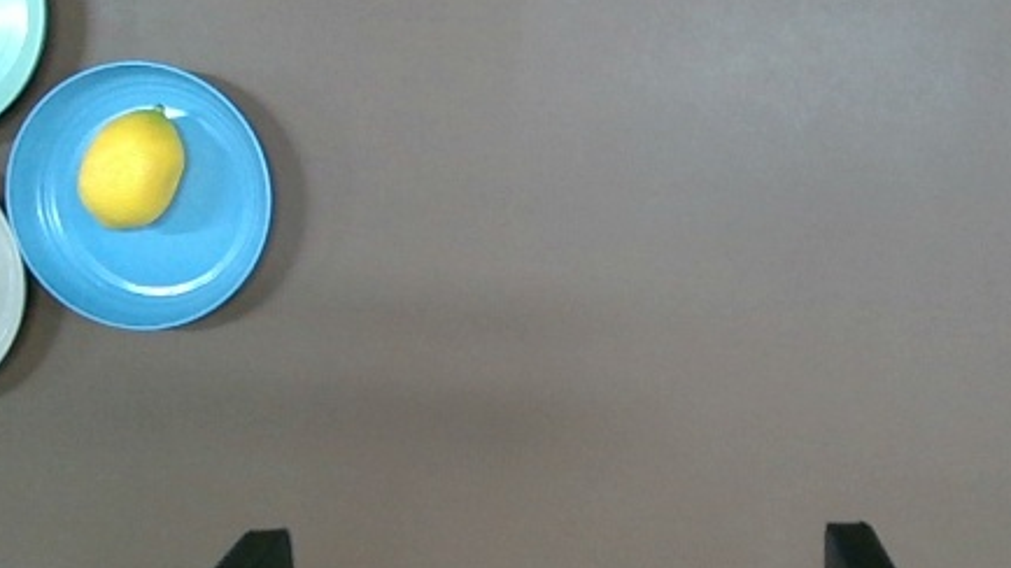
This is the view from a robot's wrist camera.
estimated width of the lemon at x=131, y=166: 8.0 centimetres
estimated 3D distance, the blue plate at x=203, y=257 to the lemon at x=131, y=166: 8.8 centimetres
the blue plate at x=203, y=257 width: 19.7 centimetres
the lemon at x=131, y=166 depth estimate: 61.6 centimetres
